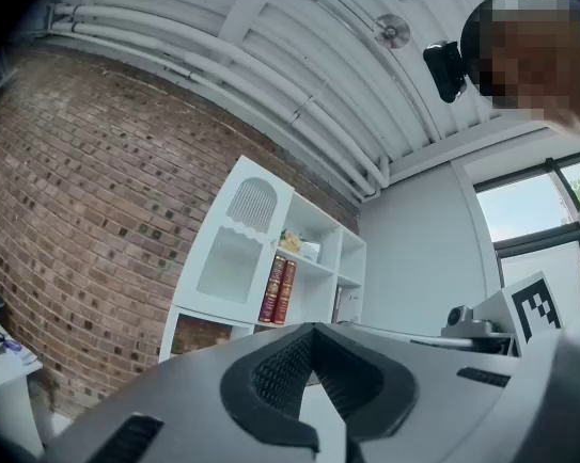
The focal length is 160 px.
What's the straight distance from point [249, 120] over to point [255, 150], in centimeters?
31.4 cm
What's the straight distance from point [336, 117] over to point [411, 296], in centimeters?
162.7 cm
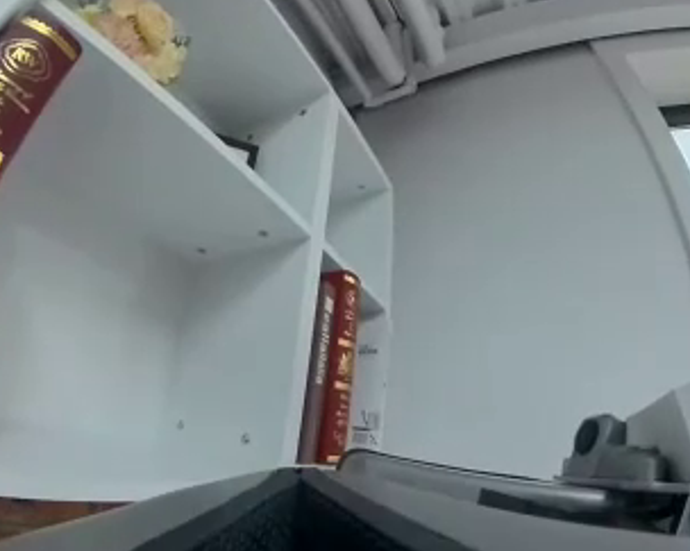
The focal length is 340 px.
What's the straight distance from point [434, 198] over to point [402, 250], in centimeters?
22.1 cm
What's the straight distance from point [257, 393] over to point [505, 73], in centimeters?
152.8 cm
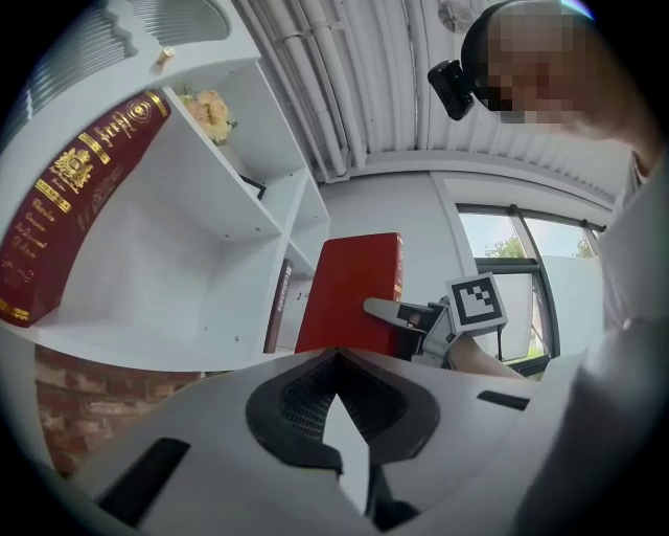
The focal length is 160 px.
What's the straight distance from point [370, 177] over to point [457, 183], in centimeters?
81.8 cm
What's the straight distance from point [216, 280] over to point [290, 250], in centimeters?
23.4 cm
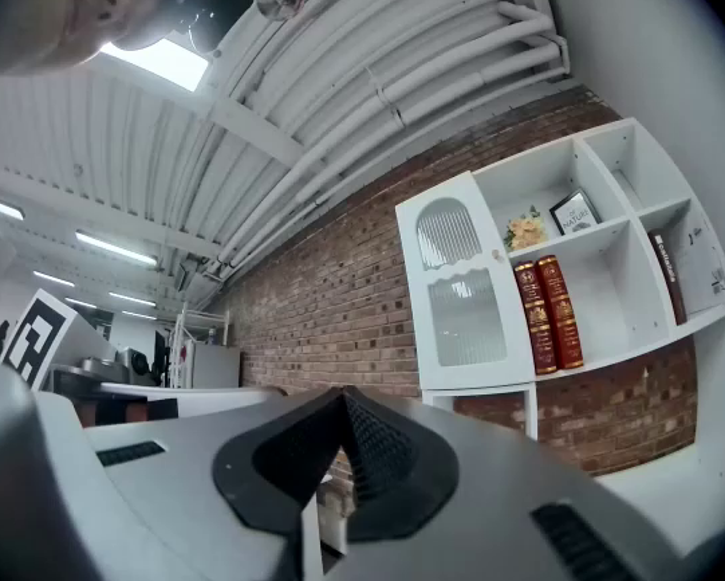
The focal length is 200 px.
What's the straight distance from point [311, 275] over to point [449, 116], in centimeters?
141.1 cm
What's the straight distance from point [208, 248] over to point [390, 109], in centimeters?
287.8 cm
